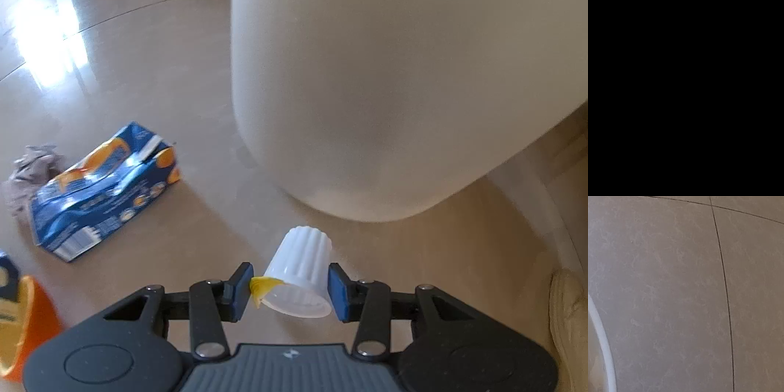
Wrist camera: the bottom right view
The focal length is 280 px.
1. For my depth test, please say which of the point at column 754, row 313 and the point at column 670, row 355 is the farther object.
The point at column 754, row 313
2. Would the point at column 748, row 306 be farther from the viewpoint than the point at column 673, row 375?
Yes
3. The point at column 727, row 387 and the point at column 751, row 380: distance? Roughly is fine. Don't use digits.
Four centimetres
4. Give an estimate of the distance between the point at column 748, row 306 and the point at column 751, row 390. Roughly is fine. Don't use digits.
Thirteen centimetres
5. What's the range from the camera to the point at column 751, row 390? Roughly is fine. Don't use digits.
Forty-one centimetres
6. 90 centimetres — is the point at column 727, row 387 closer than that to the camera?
Yes
